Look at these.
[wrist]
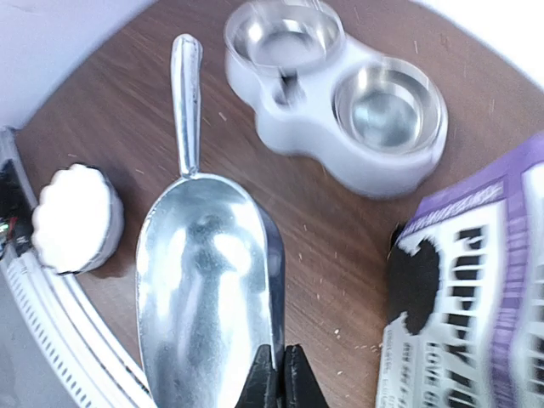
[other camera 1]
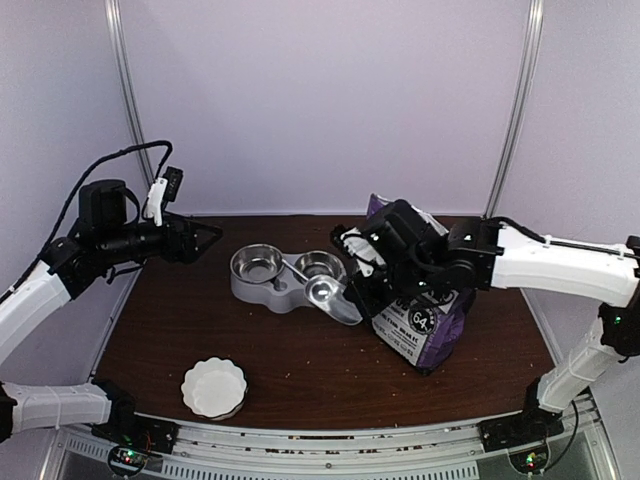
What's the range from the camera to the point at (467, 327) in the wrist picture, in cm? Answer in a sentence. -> The estimated depth of the point at (467, 327) in the wrist picture from the camera is 10.4 centimetres.
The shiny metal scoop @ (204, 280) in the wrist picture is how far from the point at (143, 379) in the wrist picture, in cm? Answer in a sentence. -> From the point at (143, 379) in the wrist picture to the shiny metal scoop @ (204, 280) in the wrist picture it is 26.3 centimetres.
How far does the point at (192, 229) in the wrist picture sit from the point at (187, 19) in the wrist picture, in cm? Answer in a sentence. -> Taking depth into account, the point at (187, 19) in the wrist picture and the point at (192, 229) in the wrist picture are 47.7 centimetres apart.
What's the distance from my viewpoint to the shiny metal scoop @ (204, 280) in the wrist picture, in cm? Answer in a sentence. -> The depth of the shiny metal scoop @ (204, 280) in the wrist picture is 10.6 centimetres.
